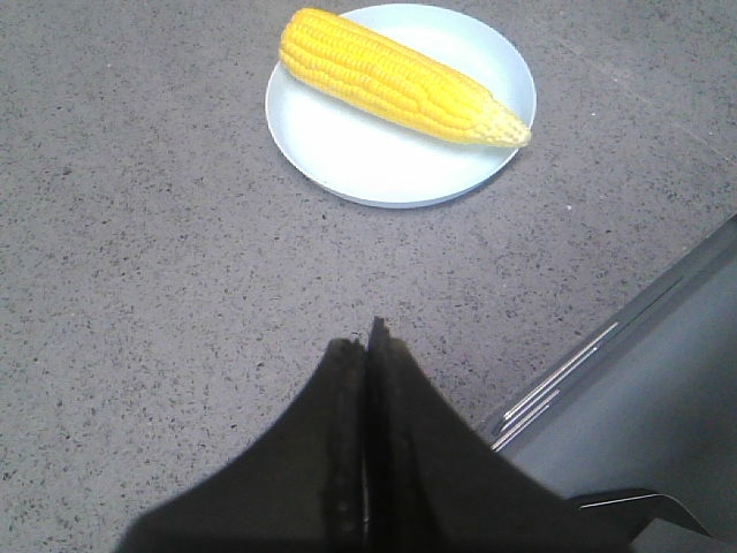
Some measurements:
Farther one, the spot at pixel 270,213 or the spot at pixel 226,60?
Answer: spot at pixel 226,60
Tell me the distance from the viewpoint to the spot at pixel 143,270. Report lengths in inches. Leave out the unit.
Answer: 13.7
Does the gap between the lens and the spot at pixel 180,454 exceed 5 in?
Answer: yes
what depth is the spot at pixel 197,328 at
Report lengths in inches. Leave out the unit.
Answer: 12.9
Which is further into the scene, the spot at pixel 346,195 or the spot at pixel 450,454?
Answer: spot at pixel 346,195
